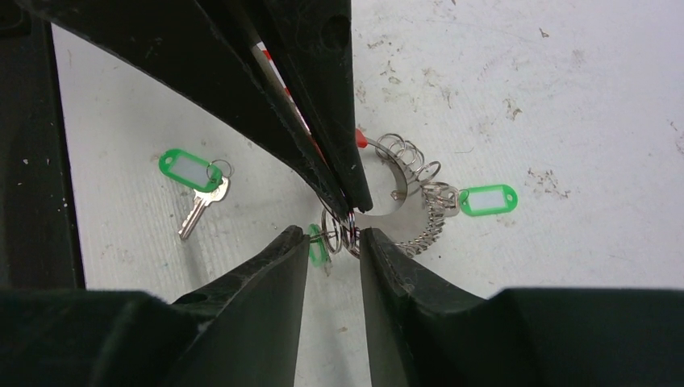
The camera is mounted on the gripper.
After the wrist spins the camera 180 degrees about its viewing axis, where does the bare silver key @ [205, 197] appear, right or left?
right
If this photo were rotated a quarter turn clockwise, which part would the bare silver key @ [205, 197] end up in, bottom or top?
top
